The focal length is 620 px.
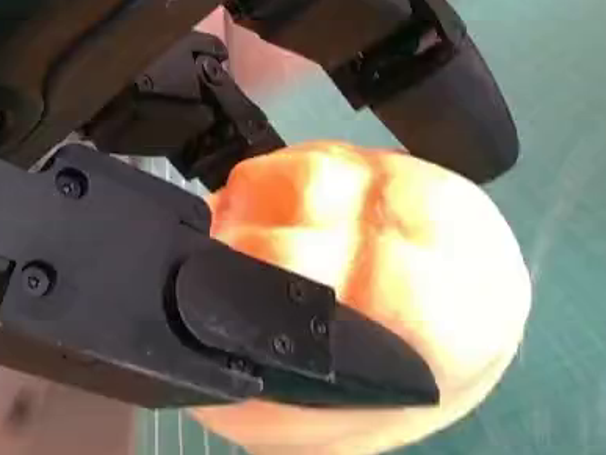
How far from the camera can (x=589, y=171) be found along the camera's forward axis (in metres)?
0.224

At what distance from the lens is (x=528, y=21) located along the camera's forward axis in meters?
0.306

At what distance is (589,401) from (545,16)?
0.662ft

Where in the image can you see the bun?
[385,266]

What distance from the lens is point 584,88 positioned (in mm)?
255

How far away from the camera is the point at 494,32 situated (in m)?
0.313

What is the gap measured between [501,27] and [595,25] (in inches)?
1.79

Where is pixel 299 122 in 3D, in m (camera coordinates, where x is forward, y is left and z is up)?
(0.339, 0.002, 0.058)

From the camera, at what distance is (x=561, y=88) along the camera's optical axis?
26.0 cm

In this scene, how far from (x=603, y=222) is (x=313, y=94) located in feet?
0.622

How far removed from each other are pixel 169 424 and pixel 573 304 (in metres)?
0.141

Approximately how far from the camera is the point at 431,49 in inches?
4.99

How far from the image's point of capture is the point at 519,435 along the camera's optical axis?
0.173 m

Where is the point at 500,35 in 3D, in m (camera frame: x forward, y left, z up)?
(0.308, -0.097, 0.095)

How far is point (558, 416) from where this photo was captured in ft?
0.564
